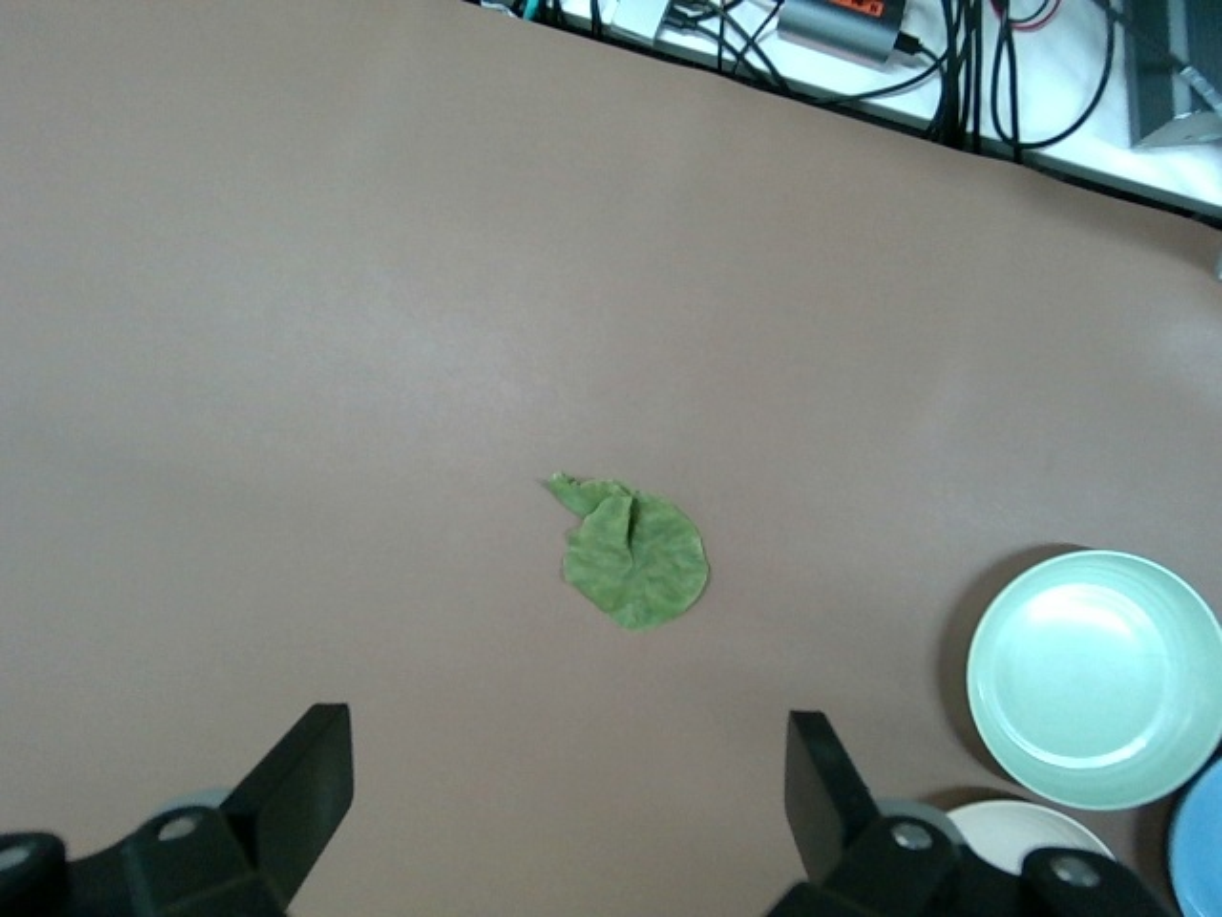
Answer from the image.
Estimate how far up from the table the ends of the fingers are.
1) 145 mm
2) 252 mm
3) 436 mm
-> 3)
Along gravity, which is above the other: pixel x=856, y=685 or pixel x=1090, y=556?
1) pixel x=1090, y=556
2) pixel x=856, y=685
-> 1)
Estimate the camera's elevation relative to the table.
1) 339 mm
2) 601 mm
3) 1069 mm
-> 2)
